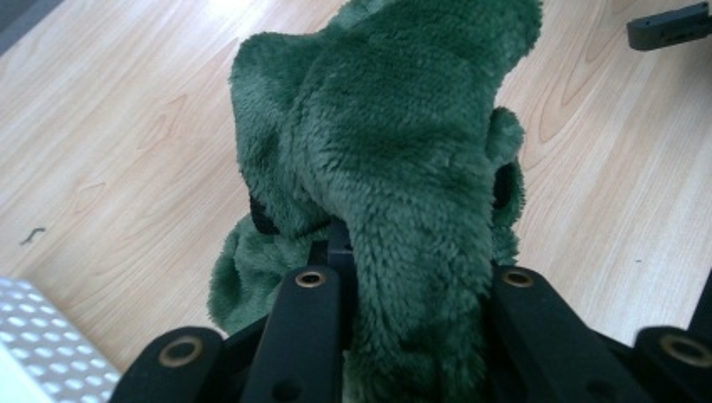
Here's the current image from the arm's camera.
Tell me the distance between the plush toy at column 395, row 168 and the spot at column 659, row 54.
Approx. 34.6 centimeters

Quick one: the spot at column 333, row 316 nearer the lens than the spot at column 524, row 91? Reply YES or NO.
YES

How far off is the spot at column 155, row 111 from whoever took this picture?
Approx. 31.2 centimeters

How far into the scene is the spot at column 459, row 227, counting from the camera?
Approx. 6.9 centimeters

